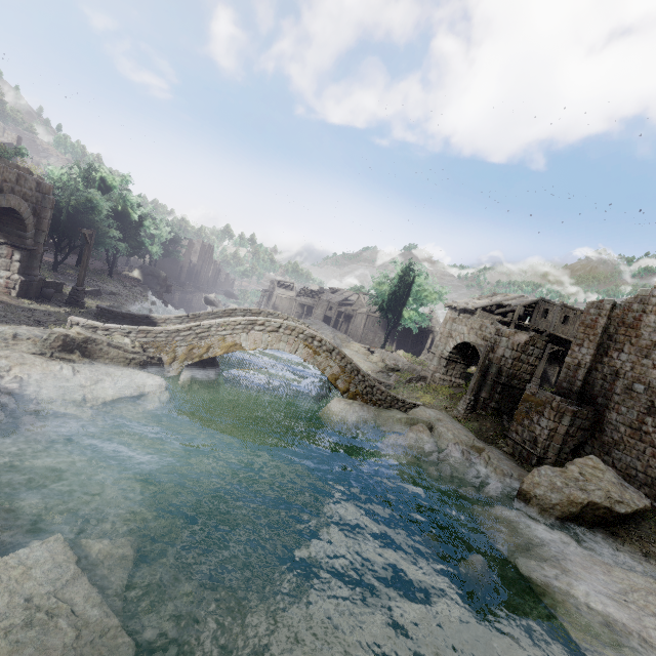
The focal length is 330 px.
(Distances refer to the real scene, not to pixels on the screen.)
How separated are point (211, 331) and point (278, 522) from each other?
32.9 feet

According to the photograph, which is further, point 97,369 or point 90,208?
point 90,208

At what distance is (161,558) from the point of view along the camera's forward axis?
7.81 meters

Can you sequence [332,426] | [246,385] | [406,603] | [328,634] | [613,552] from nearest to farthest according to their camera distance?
[328,634], [406,603], [613,552], [332,426], [246,385]

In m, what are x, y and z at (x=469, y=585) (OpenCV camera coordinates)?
(4.00, 7.27, 9.25)

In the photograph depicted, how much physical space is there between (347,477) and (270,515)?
4.22m

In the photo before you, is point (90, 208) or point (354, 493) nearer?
point (354, 493)

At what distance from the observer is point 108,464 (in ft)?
33.2

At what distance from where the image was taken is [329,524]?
10703 mm

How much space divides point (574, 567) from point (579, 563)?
0.35 meters

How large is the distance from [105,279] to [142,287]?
11.9 metres

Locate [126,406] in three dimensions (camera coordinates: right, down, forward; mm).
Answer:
(-7940, 3091, 12930)

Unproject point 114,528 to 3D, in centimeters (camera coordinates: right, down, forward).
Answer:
(-530, 497, 814)

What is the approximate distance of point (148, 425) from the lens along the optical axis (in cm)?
1277

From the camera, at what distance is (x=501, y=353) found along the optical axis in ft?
73.5

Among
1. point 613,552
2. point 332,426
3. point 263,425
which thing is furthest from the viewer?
point 332,426

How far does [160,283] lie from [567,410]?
5413 cm

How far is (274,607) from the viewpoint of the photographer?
7.48 meters

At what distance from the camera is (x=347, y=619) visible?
7598 millimetres

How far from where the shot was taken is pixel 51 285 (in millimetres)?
20922

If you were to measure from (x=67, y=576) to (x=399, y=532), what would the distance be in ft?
29.5

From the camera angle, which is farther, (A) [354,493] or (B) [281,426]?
(B) [281,426]

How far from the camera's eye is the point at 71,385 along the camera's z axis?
12109mm
